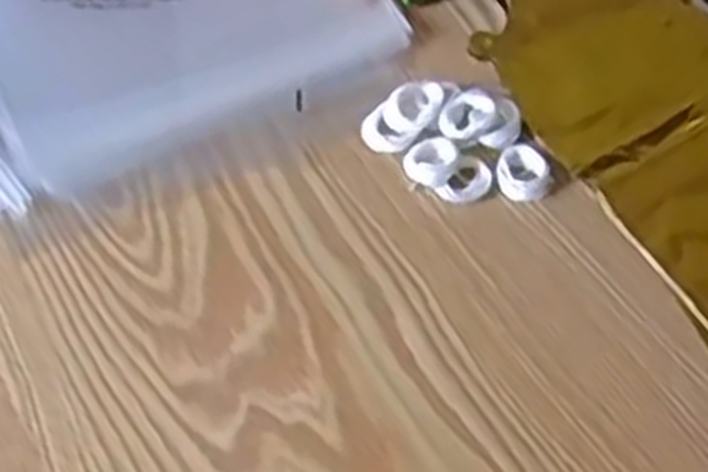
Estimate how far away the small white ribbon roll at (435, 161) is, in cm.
52.7
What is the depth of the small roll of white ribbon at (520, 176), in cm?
52.9
